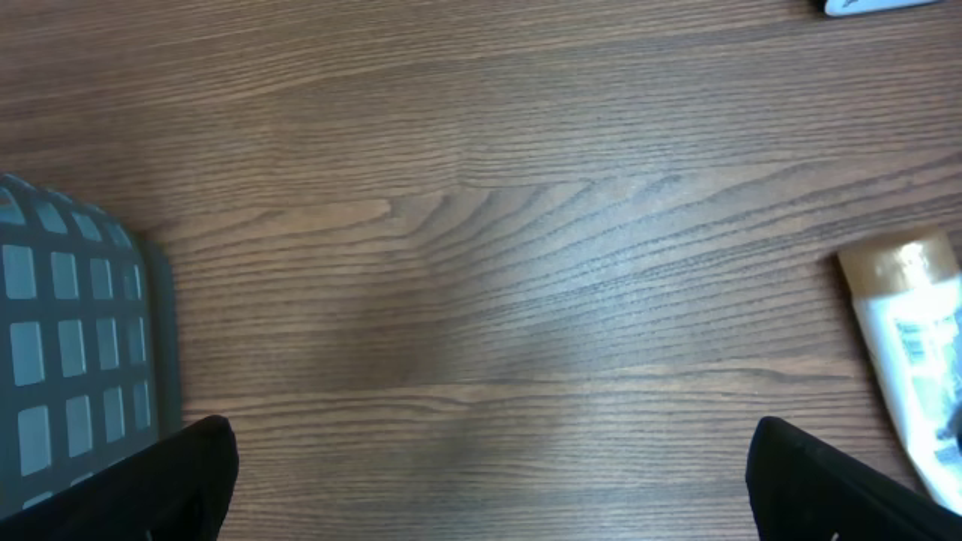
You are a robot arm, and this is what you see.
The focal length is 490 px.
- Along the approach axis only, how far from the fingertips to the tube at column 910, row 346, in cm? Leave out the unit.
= 15.8
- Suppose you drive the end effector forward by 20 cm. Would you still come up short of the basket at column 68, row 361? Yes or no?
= No.
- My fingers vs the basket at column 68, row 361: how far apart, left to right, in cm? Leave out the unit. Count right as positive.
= -19.1
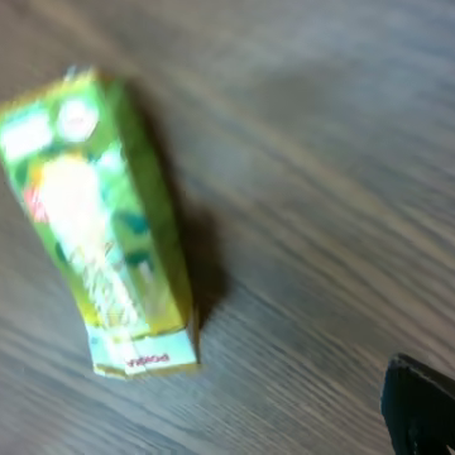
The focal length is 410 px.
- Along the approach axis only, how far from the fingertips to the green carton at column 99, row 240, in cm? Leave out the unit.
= 7.5
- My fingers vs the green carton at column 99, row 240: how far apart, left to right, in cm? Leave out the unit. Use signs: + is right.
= -3.4
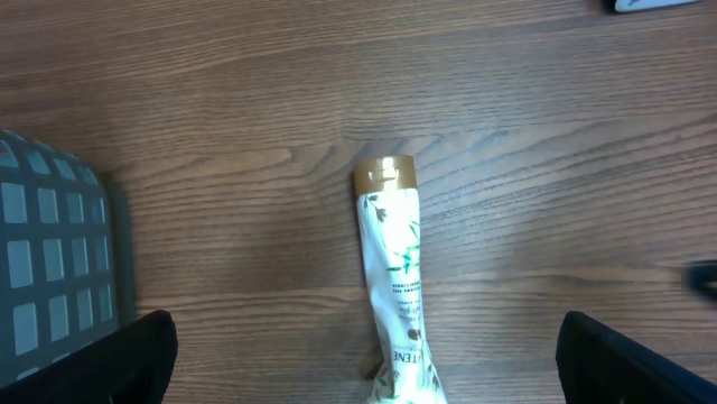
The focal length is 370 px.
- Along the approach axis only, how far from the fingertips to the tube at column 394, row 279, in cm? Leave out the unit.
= 13.9
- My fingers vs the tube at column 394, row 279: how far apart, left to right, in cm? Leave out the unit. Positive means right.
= +2.5
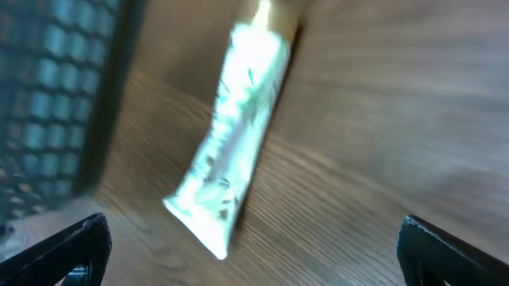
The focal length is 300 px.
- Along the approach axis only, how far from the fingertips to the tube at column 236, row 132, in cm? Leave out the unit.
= 14.3
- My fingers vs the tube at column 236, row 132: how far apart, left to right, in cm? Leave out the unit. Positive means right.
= -1.4
